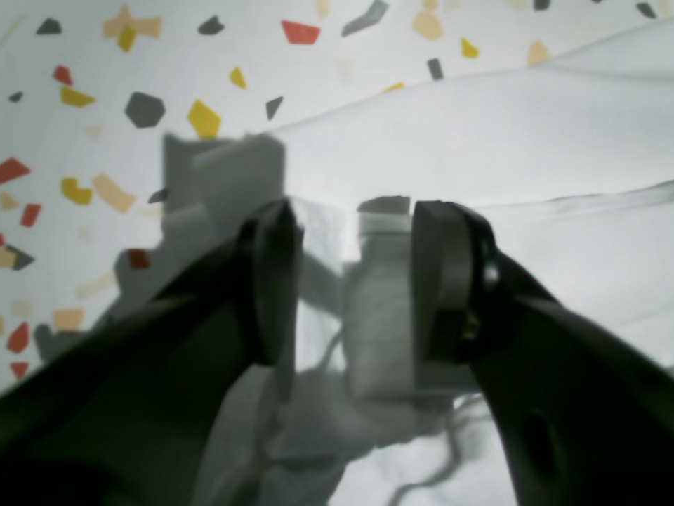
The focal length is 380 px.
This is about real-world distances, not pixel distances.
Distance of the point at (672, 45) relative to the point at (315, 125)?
13.7 cm.
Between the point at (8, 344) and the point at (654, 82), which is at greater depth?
The point at (8, 344).
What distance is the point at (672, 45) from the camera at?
13.3 cm.
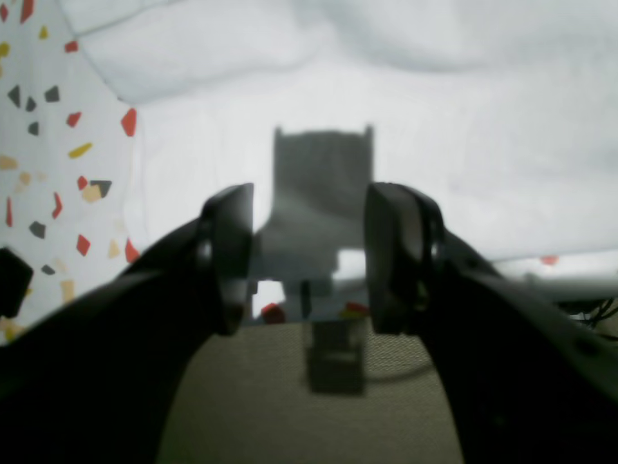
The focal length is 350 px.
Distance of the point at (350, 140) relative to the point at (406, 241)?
5.9 cm.
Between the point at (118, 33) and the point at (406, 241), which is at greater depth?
The point at (118, 33).
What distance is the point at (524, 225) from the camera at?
10.7 cm.
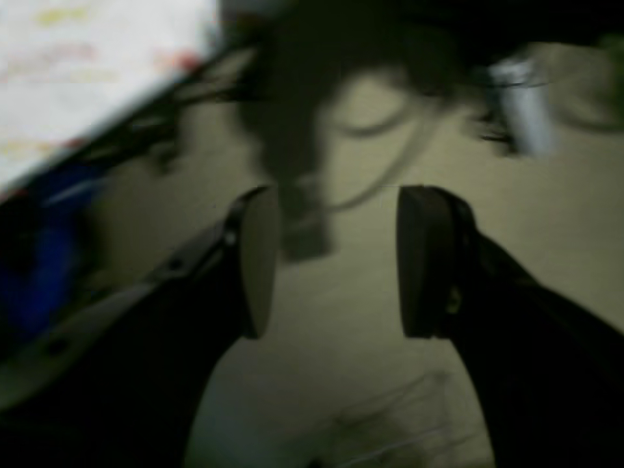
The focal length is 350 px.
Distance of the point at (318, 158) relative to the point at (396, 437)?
24.7 cm.
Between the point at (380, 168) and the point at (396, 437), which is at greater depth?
The point at (396, 437).
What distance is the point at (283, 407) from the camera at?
30.5 cm.
